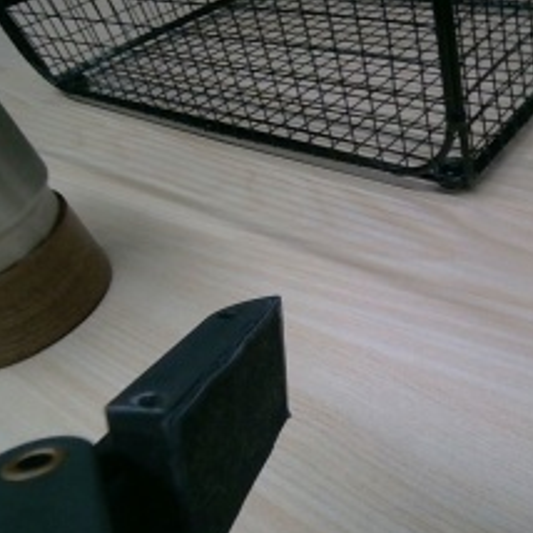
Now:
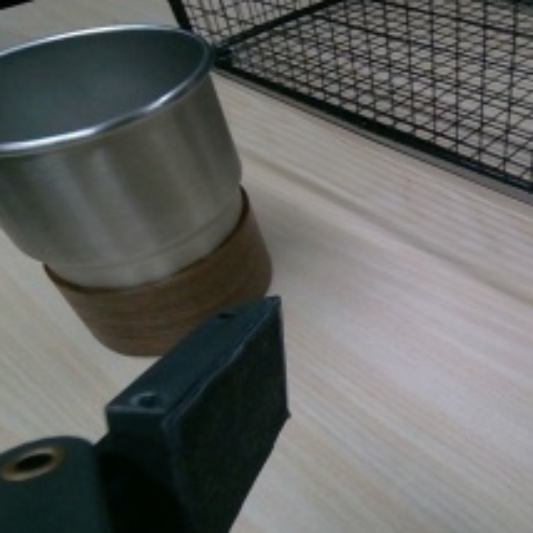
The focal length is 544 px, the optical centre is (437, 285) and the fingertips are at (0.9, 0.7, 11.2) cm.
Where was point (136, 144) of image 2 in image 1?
out of view
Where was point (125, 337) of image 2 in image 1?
out of view
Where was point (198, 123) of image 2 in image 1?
out of view
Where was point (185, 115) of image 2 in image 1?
out of view
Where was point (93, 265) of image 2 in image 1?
out of view
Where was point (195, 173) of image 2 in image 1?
out of view
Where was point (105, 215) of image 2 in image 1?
out of view
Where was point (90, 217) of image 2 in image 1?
out of view
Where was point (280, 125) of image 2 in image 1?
[131, 140]
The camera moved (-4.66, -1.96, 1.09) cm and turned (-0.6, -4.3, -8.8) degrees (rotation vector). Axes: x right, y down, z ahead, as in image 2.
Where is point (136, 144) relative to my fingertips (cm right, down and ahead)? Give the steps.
Match in image 1: out of view, so can't triangulate
Depth ≈ 13.7 cm
Right of the camera = (x − centre x) × depth ÷ focal length = (136 − 437) × 13.7 ÷ 544 = -7.6 cm
Down from the camera = (y − centre y) × depth ÷ focal length = (144 − 285) × 13.7 ÷ 544 = -3.6 cm
From the fingertips = (right, down, depth) − fingertips = (-7.6, -3.6, 13.7) − (0.9, 0.7, 11.2) = (-8.5, -4.3, 2.5) cm
If I closed now, would that point be between the fingertips? no
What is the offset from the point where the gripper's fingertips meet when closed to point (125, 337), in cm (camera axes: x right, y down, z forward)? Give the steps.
Match in image 1: out of view, so can't triangulate
Depth ≈ 18.0 cm
Right of the camera = (x − centre x) × depth ÷ focal length = (125 − 437) × 18.0 ÷ 544 = -10.3 cm
Down from the camera = (y − centre y) × depth ÷ focal length = (337 − 285) × 18.0 ÷ 544 = 1.7 cm
From the fingertips = (right, down, depth) − fingertips = (-10.3, 1.7, 18.0) − (0.9, 0.7, 11.2) = (-11.2, 1.0, 6.8) cm
If I closed now, would that point be between the fingertips? no
